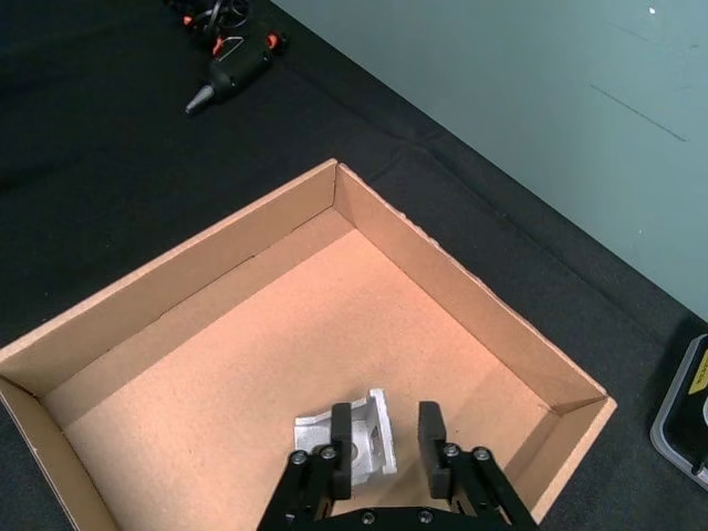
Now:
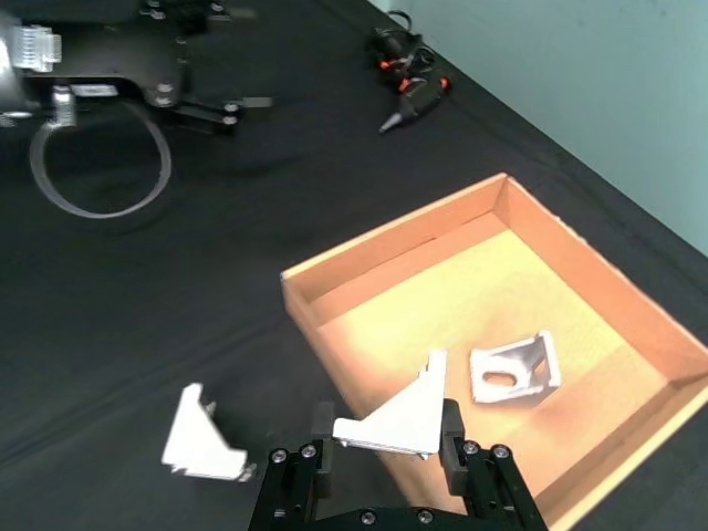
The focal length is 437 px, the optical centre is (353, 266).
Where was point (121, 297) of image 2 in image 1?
out of view
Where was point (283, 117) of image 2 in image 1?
[49, 103]
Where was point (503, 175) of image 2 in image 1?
[333, 162]
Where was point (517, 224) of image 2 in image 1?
[362, 222]
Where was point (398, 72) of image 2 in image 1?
[206, 29]
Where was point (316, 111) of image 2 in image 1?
[100, 90]
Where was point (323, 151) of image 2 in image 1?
[105, 147]
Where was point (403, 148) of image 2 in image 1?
[218, 133]
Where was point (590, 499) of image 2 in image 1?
out of view
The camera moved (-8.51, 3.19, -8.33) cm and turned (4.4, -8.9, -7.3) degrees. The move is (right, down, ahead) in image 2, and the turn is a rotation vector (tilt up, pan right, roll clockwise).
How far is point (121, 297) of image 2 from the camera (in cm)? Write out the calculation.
In image 1: out of view, so can't triangulate
Depth by eye ≈ 30.6 cm
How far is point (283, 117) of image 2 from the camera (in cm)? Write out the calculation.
In image 1: (49, 103)
Lens distortion: small
With the camera's turn undone = (49, 103) rotated by (-4.4, 8.9, 7.3) degrees = (165, 123)
Shift in x = 165 − 283 = -118 px
Pixels from centre = 165 − 353 = -188 px
Depth = (focal length × move right − pixels from centre × move ahead) ÷ shift = (437 × (-8.51) − (-188) × (-8.33)) ÷ (-118) = (-3718.87 − 1566.04) ÷ (-118) = -5284.91 ÷ (-118) = 44.8 cm
